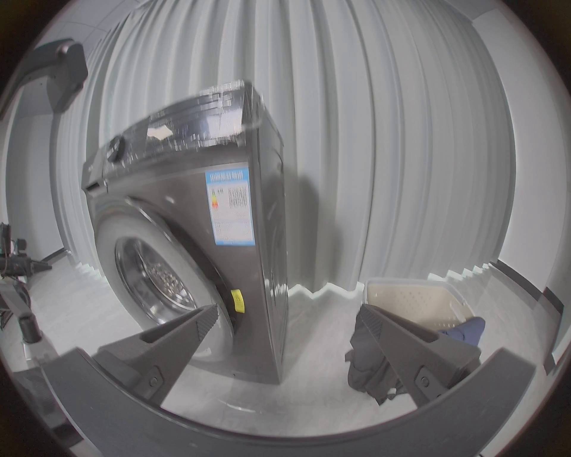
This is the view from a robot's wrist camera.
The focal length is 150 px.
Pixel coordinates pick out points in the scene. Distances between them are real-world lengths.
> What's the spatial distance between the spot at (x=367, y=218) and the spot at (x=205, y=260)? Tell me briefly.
76 cm or so.
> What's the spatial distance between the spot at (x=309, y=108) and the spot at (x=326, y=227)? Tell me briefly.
60 cm or so.
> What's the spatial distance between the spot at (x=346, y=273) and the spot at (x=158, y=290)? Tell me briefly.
93 cm or so.
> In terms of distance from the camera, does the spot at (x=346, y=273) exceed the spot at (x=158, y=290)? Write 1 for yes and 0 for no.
1
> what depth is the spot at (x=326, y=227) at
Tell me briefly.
80 cm, roughly.
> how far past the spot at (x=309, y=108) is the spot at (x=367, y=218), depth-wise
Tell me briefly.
Roughly 13 cm farther from the camera.
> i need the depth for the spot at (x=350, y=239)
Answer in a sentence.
The camera is 82 cm from the spot at (x=350, y=239).
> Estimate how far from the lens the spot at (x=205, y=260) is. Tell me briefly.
Around 25 cm.
